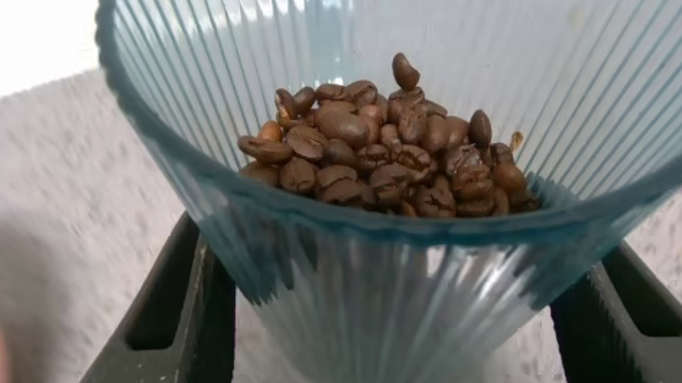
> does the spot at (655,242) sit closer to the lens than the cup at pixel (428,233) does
No
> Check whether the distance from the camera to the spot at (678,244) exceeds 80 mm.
Yes
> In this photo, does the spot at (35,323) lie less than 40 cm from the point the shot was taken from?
Yes
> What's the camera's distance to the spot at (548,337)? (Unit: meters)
Looks like 0.168 m.
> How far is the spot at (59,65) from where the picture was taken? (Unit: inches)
Depth: 12.0 in.
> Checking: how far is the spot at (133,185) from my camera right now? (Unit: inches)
Roughly 9.9 in from the viewpoint.
